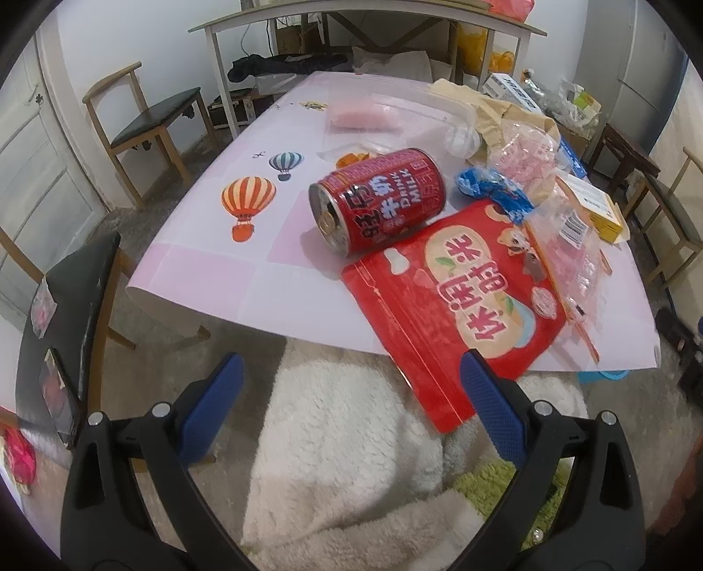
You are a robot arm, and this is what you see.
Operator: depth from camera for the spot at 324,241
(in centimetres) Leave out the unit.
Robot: 22.5
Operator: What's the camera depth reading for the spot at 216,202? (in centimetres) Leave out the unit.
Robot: 25.7
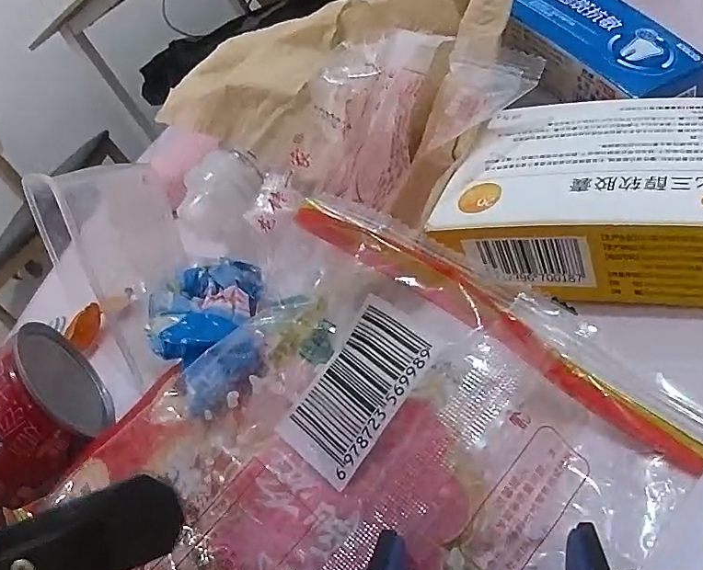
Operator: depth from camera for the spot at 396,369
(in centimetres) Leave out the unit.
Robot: 13.3
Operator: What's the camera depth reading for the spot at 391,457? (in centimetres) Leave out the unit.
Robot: 12.7
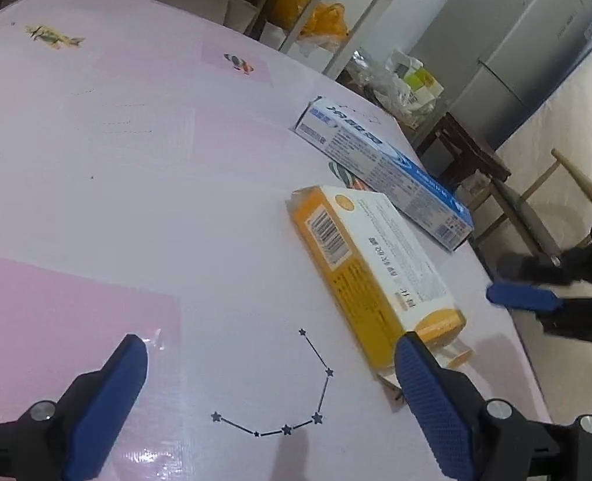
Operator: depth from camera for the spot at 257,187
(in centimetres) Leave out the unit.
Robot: 24.6
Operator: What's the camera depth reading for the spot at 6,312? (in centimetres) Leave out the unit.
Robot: 10.4
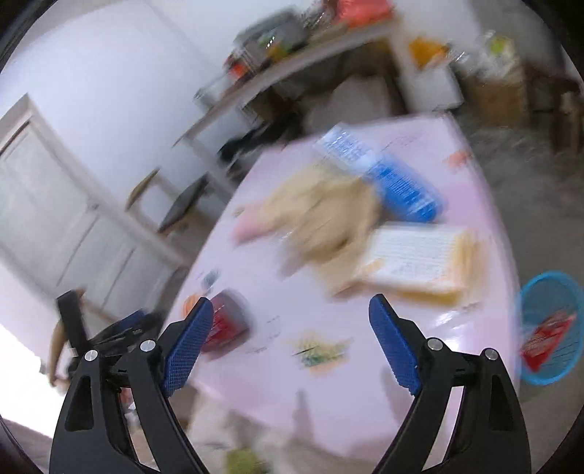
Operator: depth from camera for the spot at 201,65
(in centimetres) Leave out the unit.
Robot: 159.1
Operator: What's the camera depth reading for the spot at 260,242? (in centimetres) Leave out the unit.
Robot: 43.4
